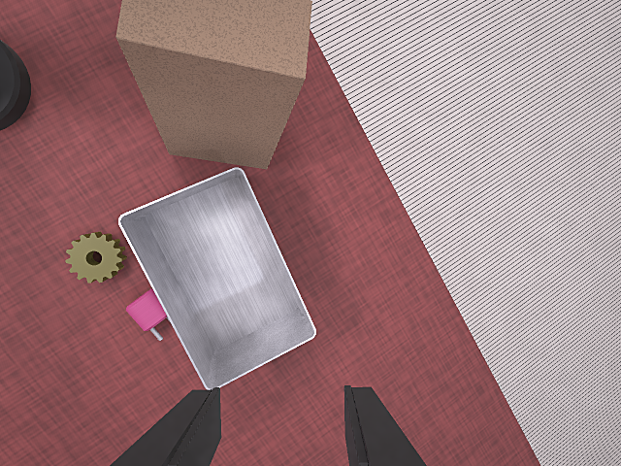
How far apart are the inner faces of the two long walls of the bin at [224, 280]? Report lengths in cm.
10.1cm

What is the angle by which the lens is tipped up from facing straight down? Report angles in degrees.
13°

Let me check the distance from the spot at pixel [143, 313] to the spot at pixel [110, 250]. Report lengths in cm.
6.6cm

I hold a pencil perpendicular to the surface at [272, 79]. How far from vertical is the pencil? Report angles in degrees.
79°

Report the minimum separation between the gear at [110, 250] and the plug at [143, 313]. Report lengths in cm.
3.1cm

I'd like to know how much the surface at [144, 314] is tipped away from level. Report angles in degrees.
2°

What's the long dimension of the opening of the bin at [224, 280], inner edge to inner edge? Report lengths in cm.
15.8cm

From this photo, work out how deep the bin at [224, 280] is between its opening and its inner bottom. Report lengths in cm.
8.2cm

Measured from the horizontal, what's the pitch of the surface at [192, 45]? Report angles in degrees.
10°

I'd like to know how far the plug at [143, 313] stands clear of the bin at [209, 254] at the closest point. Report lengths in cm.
1.4cm

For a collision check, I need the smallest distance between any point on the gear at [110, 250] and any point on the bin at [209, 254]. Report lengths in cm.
2.8cm

